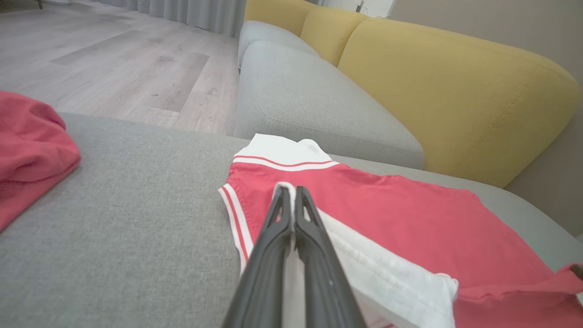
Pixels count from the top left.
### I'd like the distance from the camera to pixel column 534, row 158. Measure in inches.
26.5 in

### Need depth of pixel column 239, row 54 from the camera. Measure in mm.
1698 mm

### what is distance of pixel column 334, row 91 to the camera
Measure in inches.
29.8 in

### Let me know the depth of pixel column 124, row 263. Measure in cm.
15.2 cm

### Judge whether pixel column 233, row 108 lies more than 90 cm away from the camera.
yep

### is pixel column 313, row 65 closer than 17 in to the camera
nope

